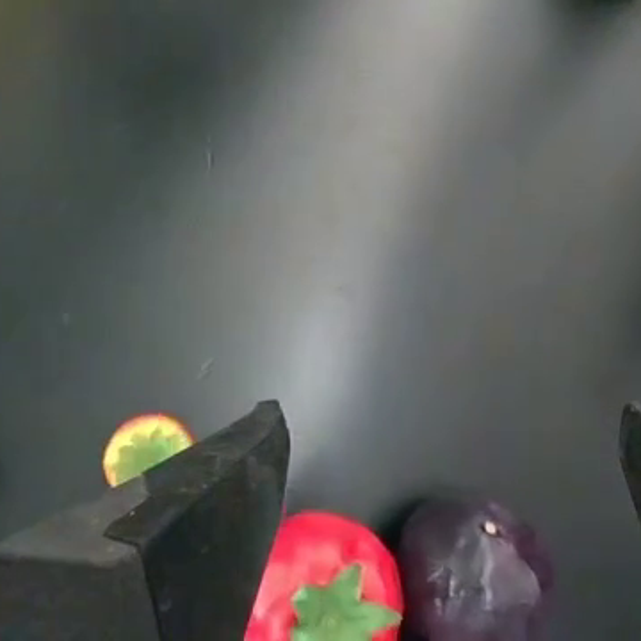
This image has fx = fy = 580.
If this shot were printed on clear film and looked at from the front, would the purple beet appear on the left or right of the tomato at (326,599)?
Right.
If the purple beet slid steadily rightward across the picture while the tomato at (326,599) stayed put, would their side-to-side gap shrink at first?
No.
